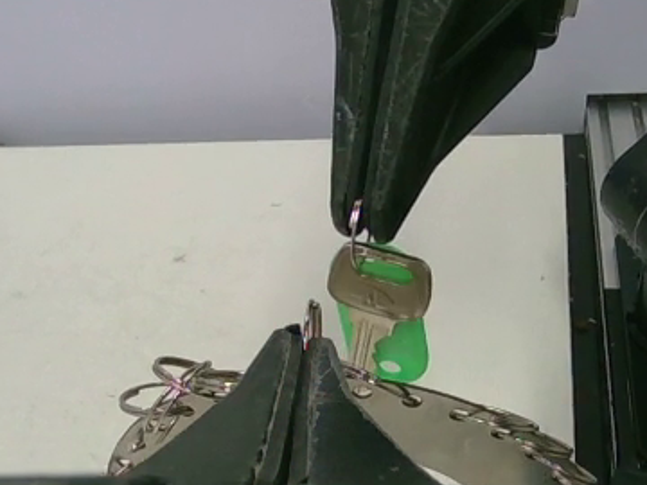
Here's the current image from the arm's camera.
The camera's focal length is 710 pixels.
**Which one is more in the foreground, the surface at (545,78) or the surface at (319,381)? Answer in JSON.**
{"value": "surface at (319,381)"}

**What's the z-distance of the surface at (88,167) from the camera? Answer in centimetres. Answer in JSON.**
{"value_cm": 75.1}

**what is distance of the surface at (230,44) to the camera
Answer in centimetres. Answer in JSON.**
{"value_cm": 72.6}

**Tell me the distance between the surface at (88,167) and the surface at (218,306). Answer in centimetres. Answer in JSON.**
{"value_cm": 28.8}

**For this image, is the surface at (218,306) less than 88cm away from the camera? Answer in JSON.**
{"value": true}

